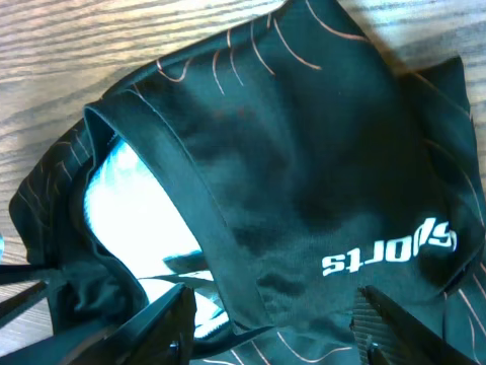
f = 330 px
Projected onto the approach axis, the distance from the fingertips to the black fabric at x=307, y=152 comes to 0.038 m.
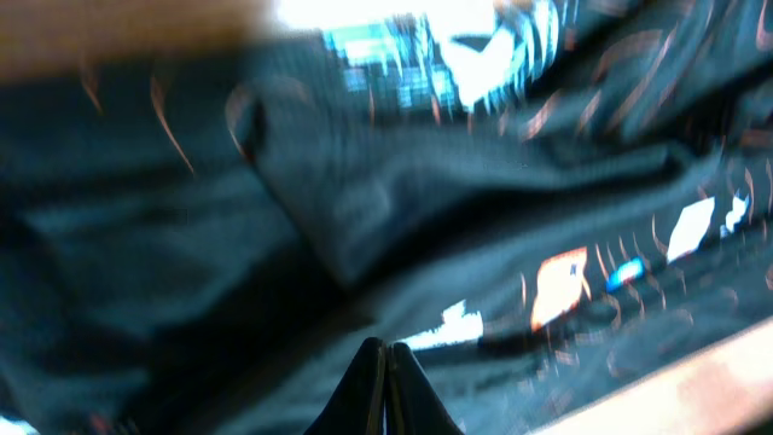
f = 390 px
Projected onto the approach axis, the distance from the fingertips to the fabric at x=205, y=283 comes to 0.026 m.
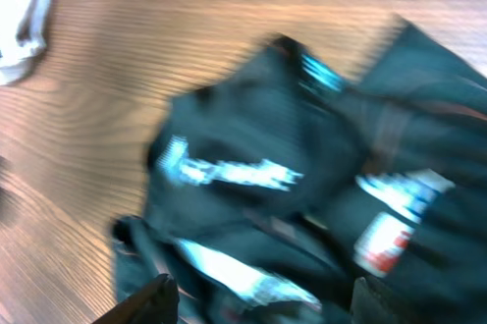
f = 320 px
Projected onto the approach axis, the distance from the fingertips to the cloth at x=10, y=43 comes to 0.272 m.
